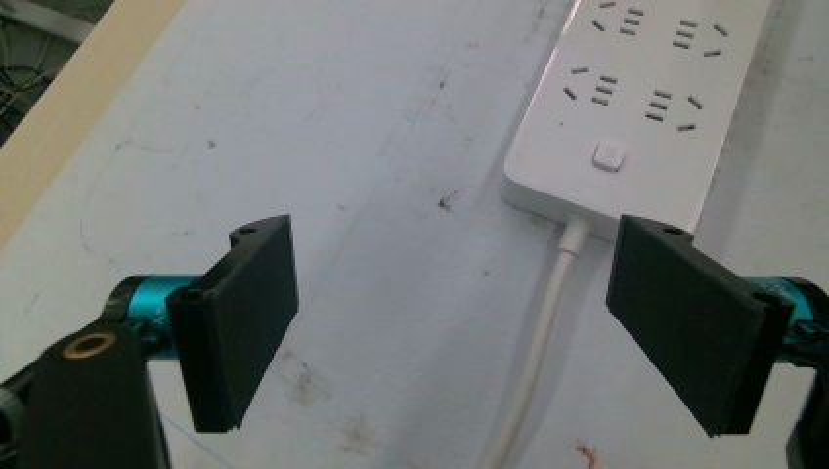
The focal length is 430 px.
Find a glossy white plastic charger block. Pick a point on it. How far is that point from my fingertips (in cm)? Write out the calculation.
Where the fingertips would meet: pixel (453, 258), depth ≈ 11.2 cm
Glossy white plastic charger block: pixel (614, 153), depth ≈ 18.9 cm
Forward = object depth − fingertip depth = 18.9 − 11.2 = 7.7 cm
Right of the fingertips ≈ 8.0 cm
Down from the fingertips ≈ -4.3 cm
Straight-line distance = √(forward² + right² + down²) = √(7.7² + 8.0² + (-4.3)²) = 11.9 cm
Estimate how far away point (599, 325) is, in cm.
19.8
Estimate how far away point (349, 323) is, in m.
0.216
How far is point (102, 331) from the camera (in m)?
0.068
